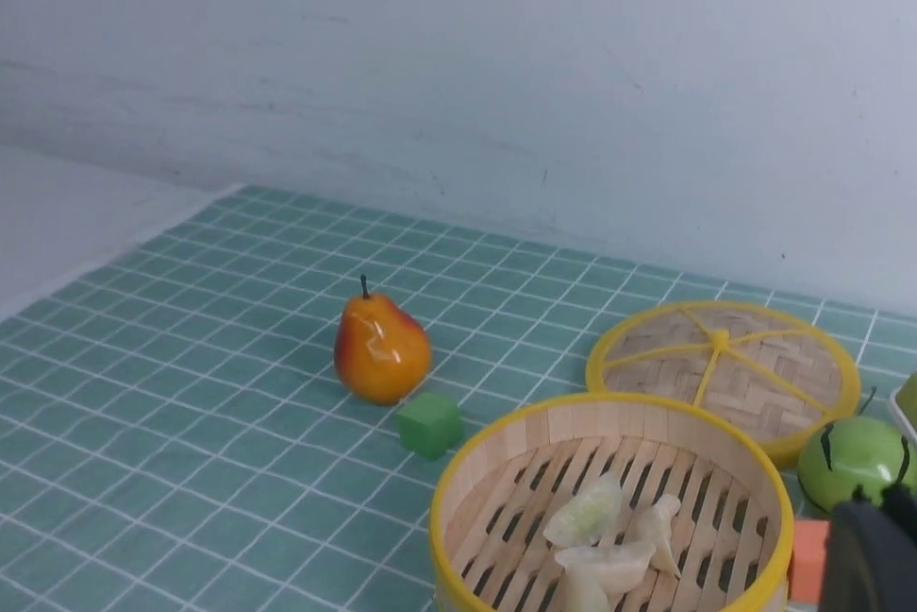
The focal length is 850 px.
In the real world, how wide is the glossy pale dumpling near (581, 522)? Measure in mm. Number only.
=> 30
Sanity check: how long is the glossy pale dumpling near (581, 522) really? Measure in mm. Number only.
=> 56
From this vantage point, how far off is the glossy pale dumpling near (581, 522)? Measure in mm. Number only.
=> 543
